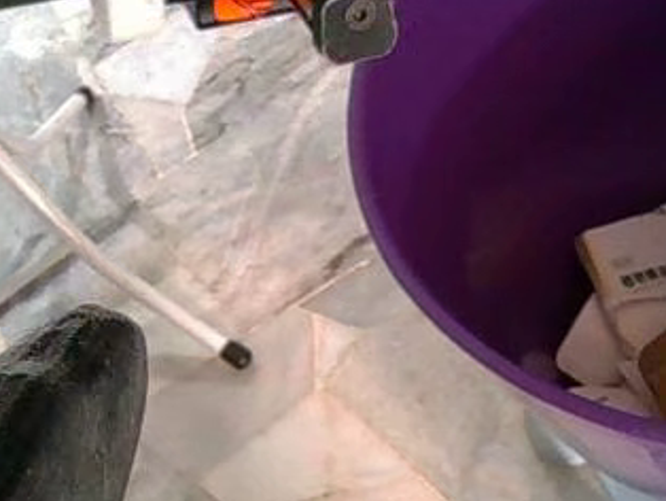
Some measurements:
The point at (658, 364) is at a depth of 46.8 cm.
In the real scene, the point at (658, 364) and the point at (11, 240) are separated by 99.2 cm, point to point.
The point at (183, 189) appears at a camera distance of 113.2 cm.
